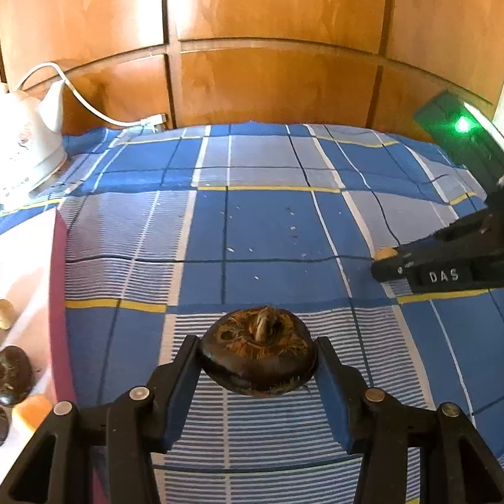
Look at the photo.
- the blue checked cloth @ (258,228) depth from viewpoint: 0.25 meters
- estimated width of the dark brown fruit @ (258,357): 0.05 meters
